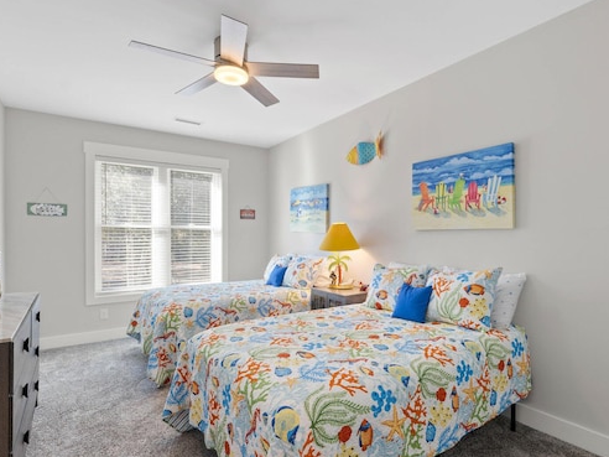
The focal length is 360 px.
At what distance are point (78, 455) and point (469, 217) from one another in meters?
2.91

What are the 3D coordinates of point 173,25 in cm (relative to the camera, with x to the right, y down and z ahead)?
(-82, -130, 243)

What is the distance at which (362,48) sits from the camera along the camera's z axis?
2.61 metres

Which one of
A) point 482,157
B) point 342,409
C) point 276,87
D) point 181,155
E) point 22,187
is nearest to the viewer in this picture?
point 342,409

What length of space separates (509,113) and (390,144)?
1.15 m

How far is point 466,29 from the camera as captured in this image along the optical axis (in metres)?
2.30

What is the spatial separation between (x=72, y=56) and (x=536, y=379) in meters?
4.04

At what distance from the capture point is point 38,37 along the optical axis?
2.69 meters

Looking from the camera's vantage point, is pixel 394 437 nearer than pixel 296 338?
Yes

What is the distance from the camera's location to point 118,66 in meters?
3.05

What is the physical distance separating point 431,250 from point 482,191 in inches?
26.6

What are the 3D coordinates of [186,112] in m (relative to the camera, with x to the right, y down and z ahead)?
(-1.27, -1.27, 4.11)

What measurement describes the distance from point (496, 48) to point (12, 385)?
3.33m

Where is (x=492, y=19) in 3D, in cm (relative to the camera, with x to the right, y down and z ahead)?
(118, -131, 218)

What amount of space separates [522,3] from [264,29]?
1584 millimetres

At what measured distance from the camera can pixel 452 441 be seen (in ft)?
5.66

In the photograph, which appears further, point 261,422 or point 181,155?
point 181,155

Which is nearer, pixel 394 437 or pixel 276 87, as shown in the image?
pixel 394 437

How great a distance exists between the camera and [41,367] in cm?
368

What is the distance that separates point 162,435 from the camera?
7.84 ft

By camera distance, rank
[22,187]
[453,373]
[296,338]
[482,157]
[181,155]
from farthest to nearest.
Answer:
[181,155]
[22,187]
[482,157]
[296,338]
[453,373]

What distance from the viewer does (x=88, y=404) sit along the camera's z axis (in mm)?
2884

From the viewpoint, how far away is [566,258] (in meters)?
2.10
